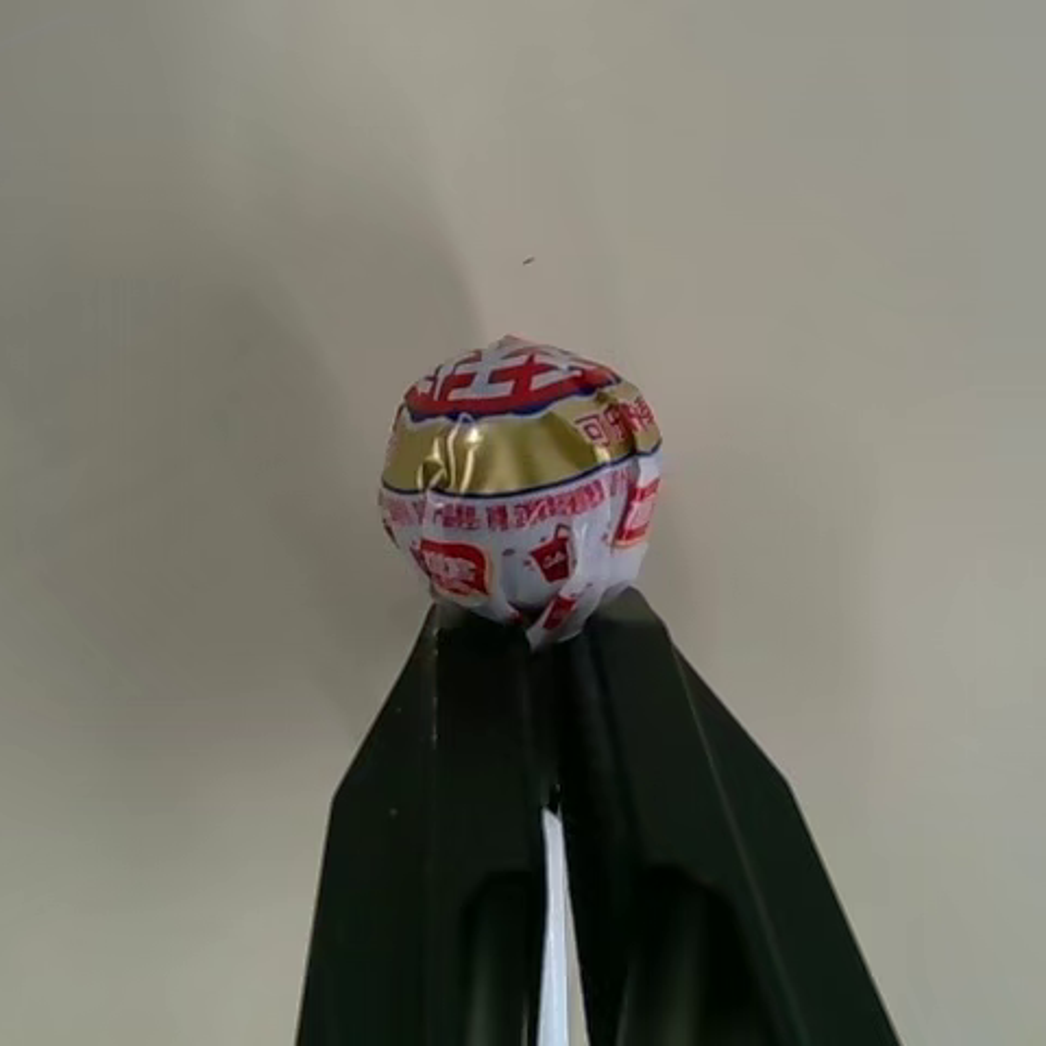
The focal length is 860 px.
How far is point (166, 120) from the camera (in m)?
0.094
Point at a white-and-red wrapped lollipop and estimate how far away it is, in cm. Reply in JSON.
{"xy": [519, 517], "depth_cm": 7.3}
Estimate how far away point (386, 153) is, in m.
0.097
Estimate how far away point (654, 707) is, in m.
0.068
